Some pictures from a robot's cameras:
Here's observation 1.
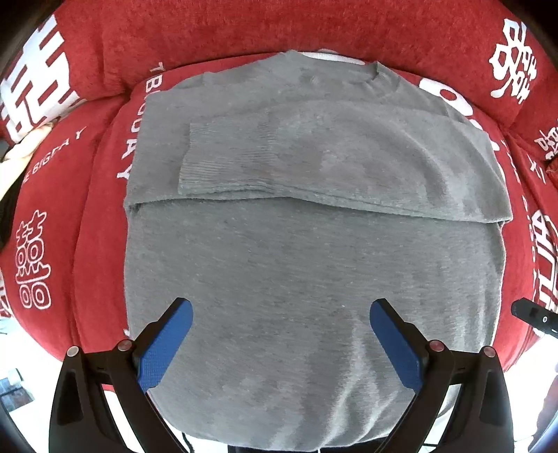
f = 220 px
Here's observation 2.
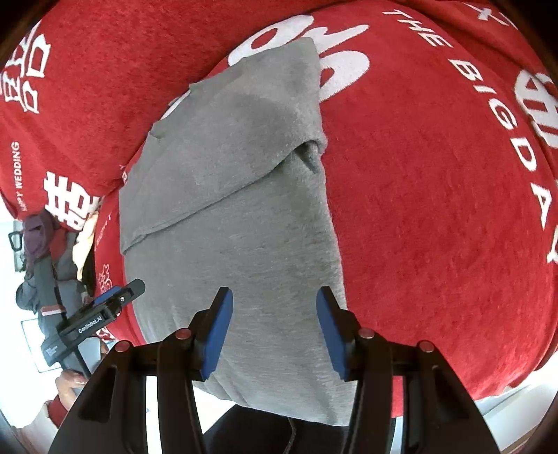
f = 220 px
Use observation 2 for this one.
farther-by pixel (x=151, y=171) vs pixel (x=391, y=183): 167 millimeters.
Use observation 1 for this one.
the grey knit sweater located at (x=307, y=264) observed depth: 161 millimeters.
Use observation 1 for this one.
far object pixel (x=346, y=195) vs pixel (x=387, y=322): Pixel (x=346, y=195).
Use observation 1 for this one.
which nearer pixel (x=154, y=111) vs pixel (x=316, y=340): Pixel (x=316, y=340).
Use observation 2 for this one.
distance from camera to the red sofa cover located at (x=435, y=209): 114 millimeters.
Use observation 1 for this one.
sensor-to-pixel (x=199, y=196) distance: 168 millimeters.
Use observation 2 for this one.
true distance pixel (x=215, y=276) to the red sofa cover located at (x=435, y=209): 203 millimeters.
